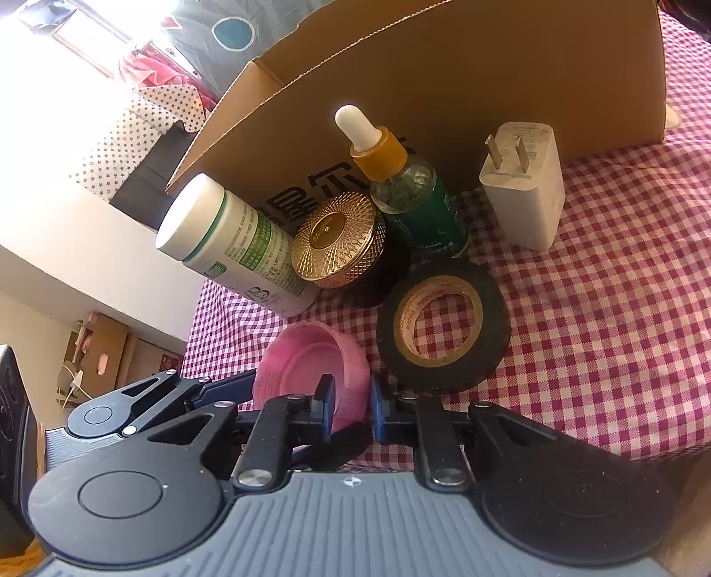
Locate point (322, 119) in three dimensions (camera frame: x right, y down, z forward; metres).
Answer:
(-0.015, -0.089, 0.143)

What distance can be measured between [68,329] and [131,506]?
146.7 centimetres

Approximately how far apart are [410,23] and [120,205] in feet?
3.498

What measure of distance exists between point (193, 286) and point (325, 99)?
95.9 cm

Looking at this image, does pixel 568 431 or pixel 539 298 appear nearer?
pixel 568 431

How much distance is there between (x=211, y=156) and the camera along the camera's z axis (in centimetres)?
16.4

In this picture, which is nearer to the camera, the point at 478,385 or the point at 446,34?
the point at 446,34

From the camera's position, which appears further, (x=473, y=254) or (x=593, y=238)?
(x=473, y=254)

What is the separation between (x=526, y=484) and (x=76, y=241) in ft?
3.239

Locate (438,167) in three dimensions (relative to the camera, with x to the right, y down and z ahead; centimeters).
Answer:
(4.7, -7.4, 16.8)

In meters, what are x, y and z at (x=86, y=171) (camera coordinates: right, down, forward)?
(-0.816, -0.406, 0.712)

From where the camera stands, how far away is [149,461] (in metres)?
0.054

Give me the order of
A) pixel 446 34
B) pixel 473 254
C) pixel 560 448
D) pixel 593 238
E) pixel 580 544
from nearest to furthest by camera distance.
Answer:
pixel 580 544 < pixel 560 448 < pixel 446 34 < pixel 593 238 < pixel 473 254

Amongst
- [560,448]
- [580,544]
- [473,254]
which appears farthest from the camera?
[473,254]

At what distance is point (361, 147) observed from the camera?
12.1cm

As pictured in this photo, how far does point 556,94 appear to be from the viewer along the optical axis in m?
0.110

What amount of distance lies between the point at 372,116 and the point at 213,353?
224 mm

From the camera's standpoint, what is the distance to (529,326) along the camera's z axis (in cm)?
13.1

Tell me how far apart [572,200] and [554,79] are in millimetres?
64

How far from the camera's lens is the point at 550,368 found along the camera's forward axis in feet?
0.390

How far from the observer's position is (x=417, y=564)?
3.8 centimetres

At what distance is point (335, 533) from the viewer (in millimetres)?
44

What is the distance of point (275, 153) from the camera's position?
0.164 meters
